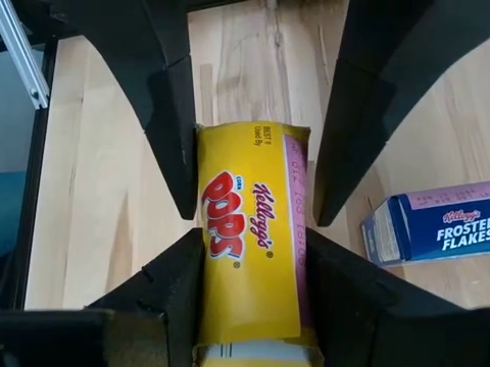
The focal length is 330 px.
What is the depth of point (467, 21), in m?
0.065
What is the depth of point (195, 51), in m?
0.414
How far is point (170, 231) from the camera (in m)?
0.360
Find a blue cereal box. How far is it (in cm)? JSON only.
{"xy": [467, 219], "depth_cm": 18.6}
